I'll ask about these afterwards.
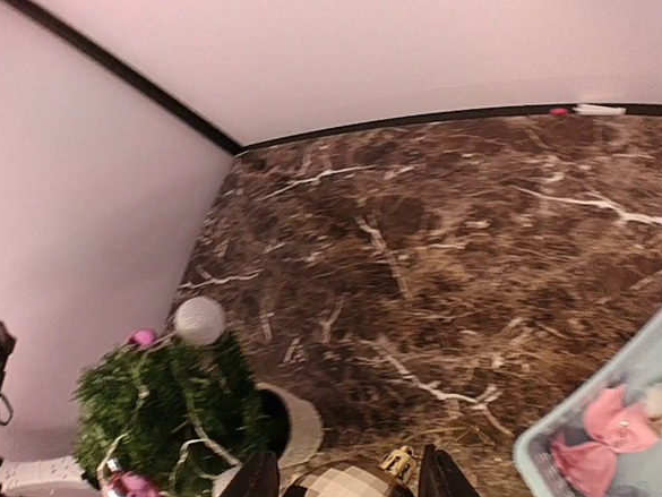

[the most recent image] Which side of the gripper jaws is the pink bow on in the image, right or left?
Right

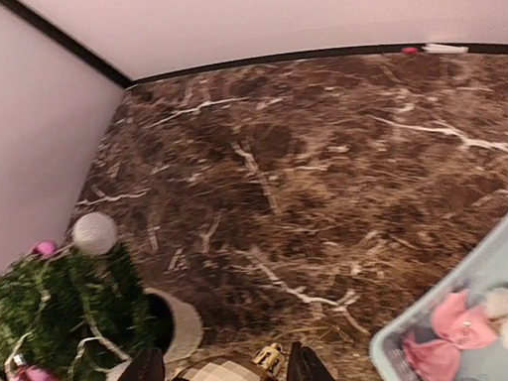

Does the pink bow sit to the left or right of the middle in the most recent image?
Right

